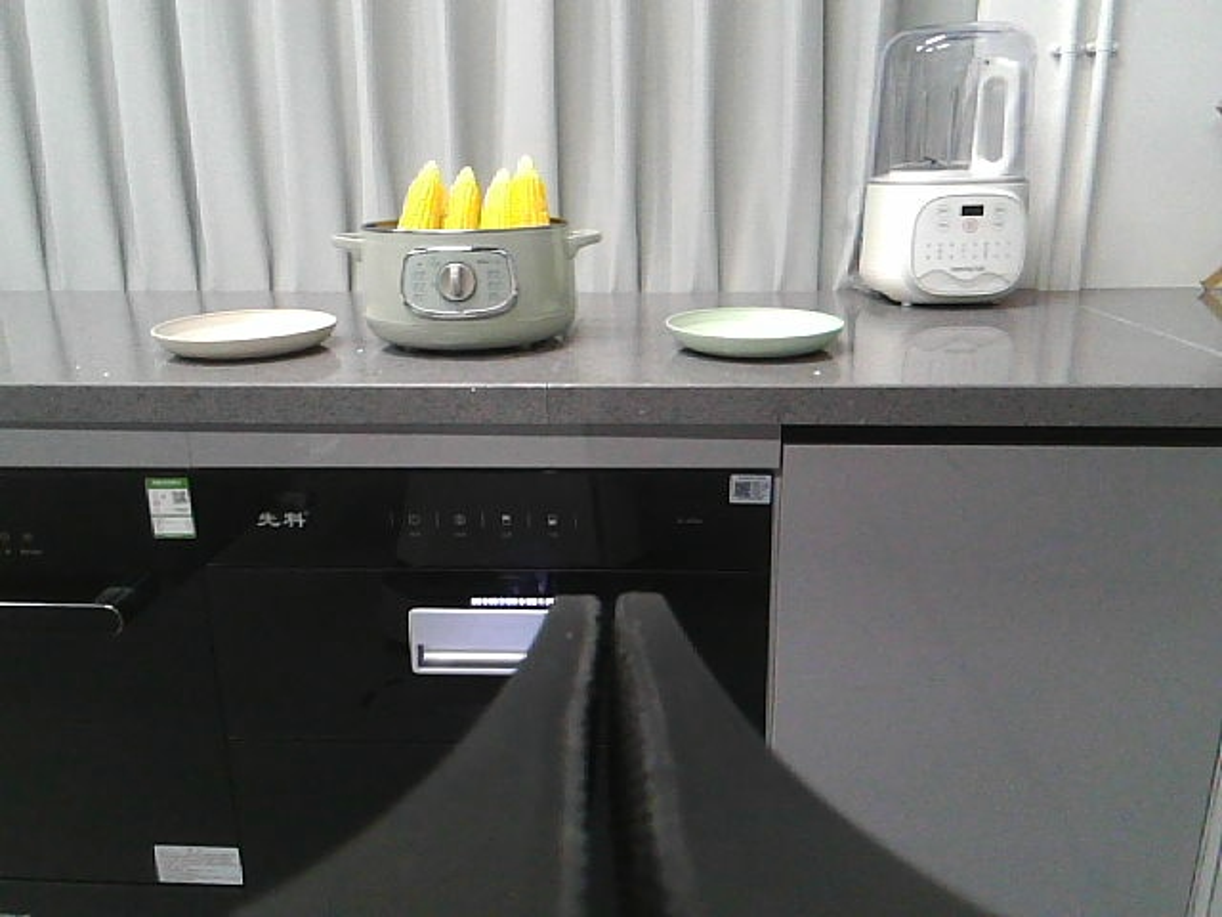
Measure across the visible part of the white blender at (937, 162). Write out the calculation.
Physical span ≈ 23.5 cm
Edge pixels: (867, 159), (1023, 167)
Apparent span = √((1023 - 867)² + (167 - 159)²) = 156 px
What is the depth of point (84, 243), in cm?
156.1
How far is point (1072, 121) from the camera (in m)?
1.418
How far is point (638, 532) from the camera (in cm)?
96.6
